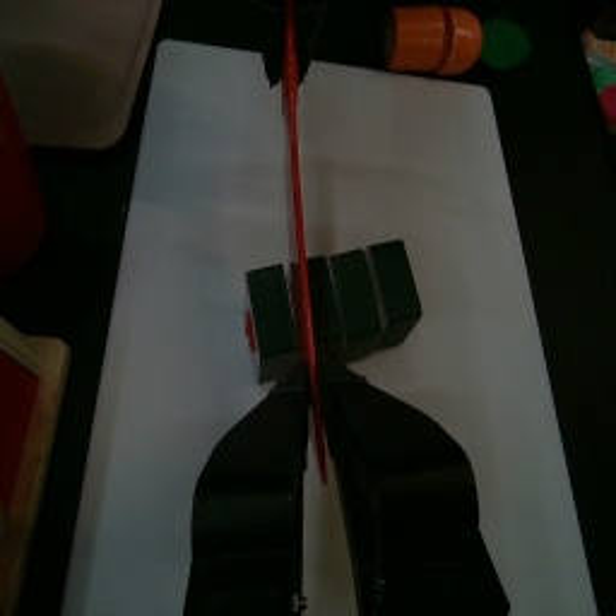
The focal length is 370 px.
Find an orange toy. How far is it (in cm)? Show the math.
Pixel: (436, 34)
Endpoints: (390, 37), (481, 43)
Apparent size = √((481 − 390)² + (43 − 37)²) = 91 px
Real size ≈ 6.4 cm
Depth = focal length × real size / apparent size = 370 × 6.4 / 91 = 26.0 cm
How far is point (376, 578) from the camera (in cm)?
7.2
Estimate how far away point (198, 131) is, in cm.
23.2
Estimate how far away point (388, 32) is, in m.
0.257
